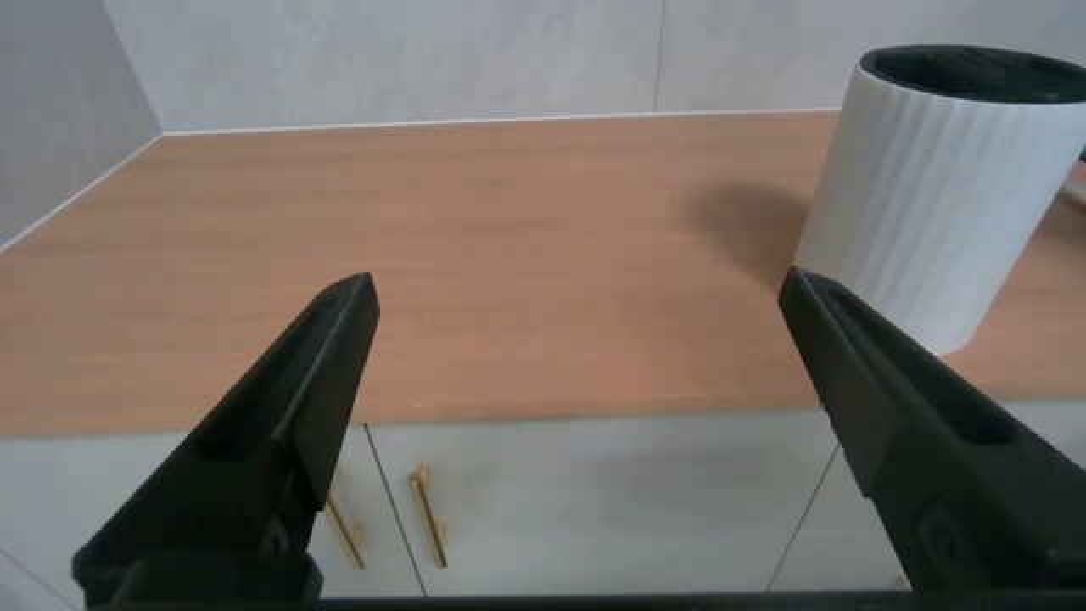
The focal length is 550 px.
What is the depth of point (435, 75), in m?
0.838
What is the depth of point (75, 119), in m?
0.704
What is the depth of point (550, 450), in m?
0.450
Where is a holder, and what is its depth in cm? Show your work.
Position in the image: (934, 187)
Edges: (841, 110), (1036, 227)
Size in pixels = sqrt((1036 - 841)^2 + (227 - 110)^2) = 227 px
True size ≈ 15.2 cm
Distance = focal length * true size / size in pixels = 550 * 15.2 / 227 = 36.8 cm
